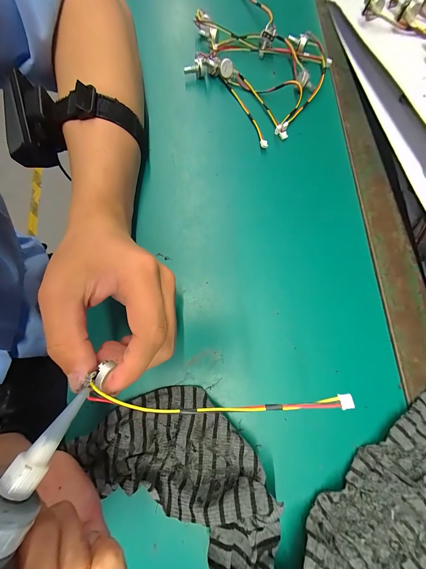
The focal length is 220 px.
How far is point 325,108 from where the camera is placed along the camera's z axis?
0.257 metres

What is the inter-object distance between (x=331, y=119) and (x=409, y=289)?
0.677 feet

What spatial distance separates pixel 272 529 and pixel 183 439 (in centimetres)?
10.1

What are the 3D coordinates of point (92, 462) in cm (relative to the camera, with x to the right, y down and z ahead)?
(-9.7, 14.3, 17.9)

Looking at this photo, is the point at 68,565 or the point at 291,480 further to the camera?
the point at 291,480

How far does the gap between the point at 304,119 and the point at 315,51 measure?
0.096m

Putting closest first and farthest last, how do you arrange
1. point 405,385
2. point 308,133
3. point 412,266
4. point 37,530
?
point 37,530
point 405,385
point 412,266
point 308,133

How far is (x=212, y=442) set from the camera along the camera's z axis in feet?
0.574

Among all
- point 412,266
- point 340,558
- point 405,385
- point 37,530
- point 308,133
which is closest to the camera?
point 37,530

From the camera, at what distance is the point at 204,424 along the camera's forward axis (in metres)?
0.186

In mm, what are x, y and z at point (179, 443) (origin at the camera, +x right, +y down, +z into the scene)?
(-28, 131, 182)

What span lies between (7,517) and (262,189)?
41.8 cm

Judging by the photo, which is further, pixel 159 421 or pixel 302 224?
pixel 302 224

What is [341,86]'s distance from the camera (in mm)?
278

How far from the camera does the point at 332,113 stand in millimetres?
255

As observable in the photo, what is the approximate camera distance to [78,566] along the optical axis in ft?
0.338

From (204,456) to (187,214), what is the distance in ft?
1.429

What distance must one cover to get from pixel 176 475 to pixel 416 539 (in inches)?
7.43

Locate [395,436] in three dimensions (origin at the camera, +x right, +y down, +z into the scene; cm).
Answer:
(15.3, 12.8, 18.6)

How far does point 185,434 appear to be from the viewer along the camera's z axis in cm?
18.3

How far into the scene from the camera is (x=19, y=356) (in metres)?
0.324

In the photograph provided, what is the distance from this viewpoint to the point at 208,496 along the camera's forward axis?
165 millimetres

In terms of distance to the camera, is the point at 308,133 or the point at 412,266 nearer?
the point at 412,266
